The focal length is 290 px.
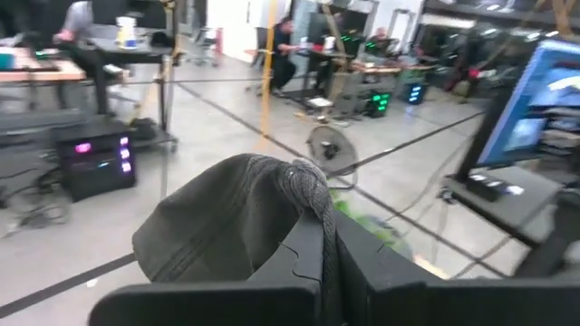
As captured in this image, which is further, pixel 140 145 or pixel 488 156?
pixel 140 145

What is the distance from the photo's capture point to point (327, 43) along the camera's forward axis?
426.7 cm

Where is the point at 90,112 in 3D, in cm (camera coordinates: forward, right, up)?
(228.3, -158.8, 41.8)

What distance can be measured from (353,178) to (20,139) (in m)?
2.812

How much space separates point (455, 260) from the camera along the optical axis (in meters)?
2.214

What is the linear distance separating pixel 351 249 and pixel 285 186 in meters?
0.046

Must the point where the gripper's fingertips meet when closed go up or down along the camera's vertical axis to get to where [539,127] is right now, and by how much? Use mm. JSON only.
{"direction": "up", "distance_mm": 155}

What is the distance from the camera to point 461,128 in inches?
202.88

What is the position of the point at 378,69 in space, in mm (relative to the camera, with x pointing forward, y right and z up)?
(4811, 1415, 1591)

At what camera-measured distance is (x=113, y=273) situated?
1.633 metres

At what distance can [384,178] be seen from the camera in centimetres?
318.3

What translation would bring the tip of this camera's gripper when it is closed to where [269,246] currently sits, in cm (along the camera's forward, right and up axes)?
(1.2, -2.0, -1.4)

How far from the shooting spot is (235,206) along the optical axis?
0.136 m

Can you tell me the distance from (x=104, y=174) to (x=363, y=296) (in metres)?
2.536

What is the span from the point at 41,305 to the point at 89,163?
0.981m

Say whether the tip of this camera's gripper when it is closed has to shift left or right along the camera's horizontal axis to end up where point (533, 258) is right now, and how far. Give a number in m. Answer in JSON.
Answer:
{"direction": "right", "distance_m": 0.488}

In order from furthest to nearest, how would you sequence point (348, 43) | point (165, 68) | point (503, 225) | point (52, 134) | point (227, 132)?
point (348, 43) → point (227, 132) → point (165, 68) → point (52, 134) → point (503, 225)

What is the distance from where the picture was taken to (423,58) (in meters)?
5.332

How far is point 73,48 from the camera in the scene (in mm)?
2140

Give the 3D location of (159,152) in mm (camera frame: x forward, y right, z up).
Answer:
(2862, -1304, 130)

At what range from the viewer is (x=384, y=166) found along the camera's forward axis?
3.458 m

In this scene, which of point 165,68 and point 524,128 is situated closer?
point 524,128

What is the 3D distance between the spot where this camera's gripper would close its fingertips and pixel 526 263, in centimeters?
72.1

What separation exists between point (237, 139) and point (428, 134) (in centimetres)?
313.6

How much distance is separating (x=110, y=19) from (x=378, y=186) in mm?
2718

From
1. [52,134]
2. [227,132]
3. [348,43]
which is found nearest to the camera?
[52,134]

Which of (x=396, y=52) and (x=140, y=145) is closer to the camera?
(x=140, y=145)
